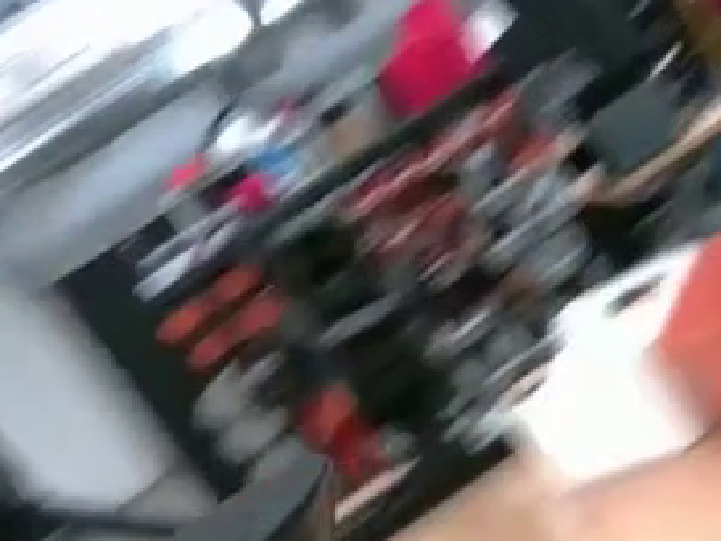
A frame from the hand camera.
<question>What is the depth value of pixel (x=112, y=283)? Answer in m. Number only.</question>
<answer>4.26</answer>
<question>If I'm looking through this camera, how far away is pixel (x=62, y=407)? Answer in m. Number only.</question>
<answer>4.61</answer>
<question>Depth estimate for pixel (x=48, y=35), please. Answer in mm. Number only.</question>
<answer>4371</answer>
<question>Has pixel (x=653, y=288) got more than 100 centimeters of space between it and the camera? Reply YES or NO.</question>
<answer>NO</answer>
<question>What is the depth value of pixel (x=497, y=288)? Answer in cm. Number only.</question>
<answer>240</answer>
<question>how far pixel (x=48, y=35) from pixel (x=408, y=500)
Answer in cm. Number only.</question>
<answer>415</answer>
